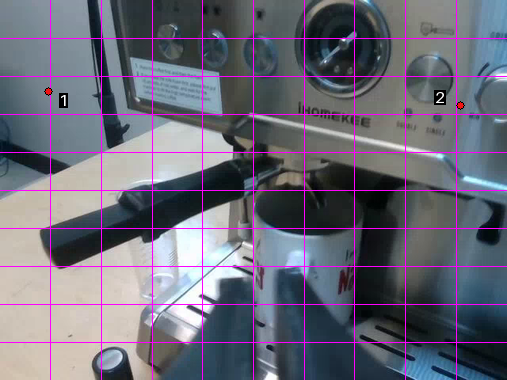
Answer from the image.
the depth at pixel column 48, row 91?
1823 mm

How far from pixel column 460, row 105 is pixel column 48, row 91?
1874 mm

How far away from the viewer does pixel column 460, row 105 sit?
206 mm

